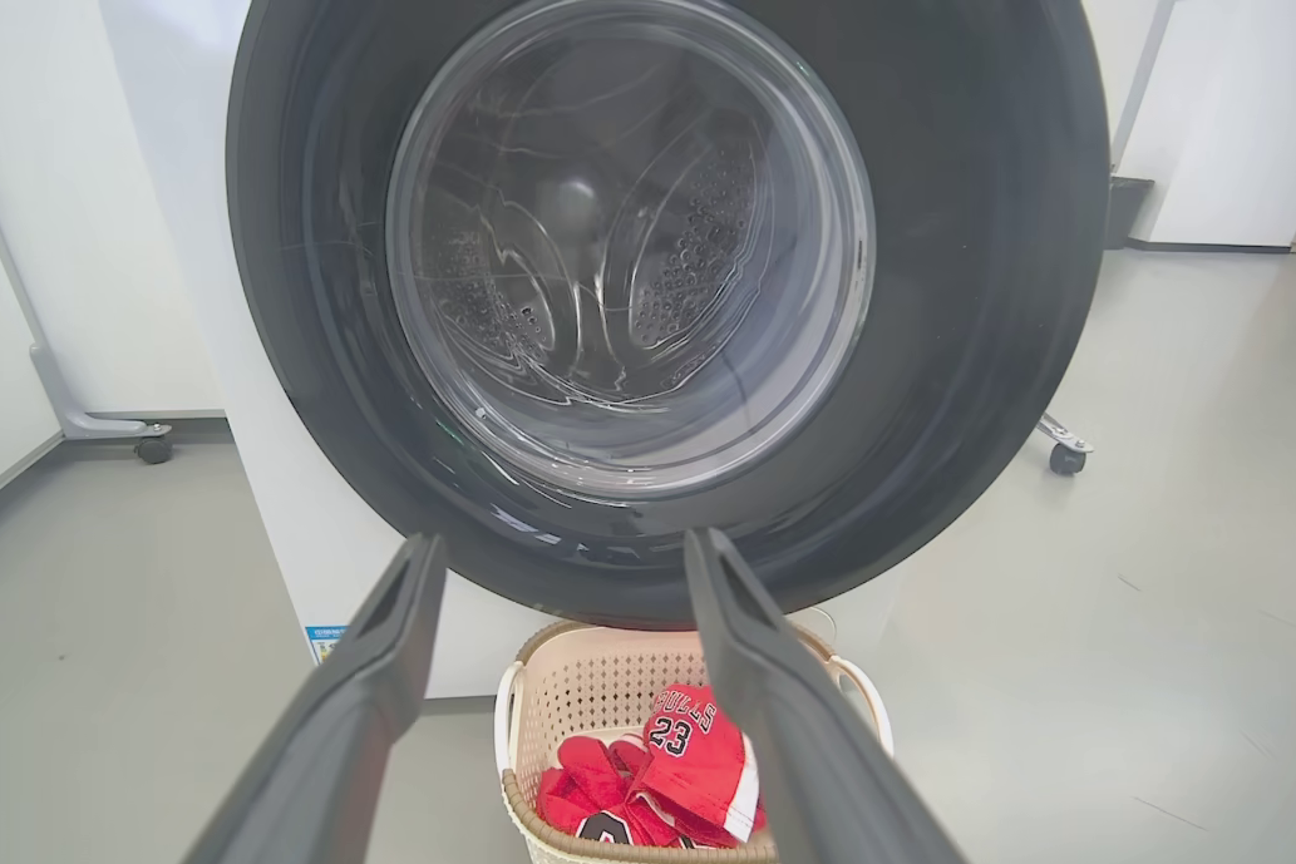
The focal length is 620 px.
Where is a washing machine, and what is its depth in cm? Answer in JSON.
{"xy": [641, 258], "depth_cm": 45.4}
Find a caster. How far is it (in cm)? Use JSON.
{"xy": [151, 449], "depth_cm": 106.4}
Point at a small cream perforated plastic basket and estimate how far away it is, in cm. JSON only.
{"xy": [586, 675], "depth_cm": 57.2}
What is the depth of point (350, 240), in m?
0.404
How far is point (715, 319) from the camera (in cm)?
46.8
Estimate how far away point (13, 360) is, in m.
0.891
